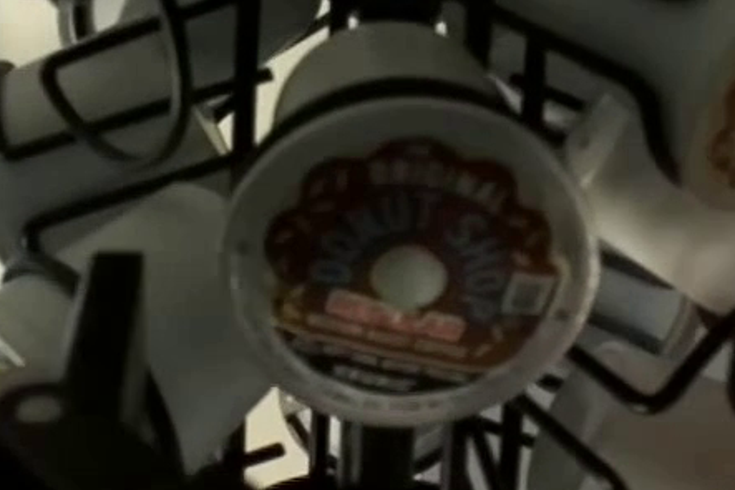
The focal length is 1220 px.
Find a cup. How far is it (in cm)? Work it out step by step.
Location: (407, 254)
Endpoints: (277, 111), (523, 388)
Size in the image = sqrt((523 - 277)**2 + (388 - 111)**2) = 370 px
Actual size ~ 5.0 cm
Distance = focal length * actual size / size in the image = 1220 * 5.0 / 370 = 16.5 cm
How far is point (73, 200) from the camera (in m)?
0.22
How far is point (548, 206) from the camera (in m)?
0.15
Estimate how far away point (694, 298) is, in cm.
20.6
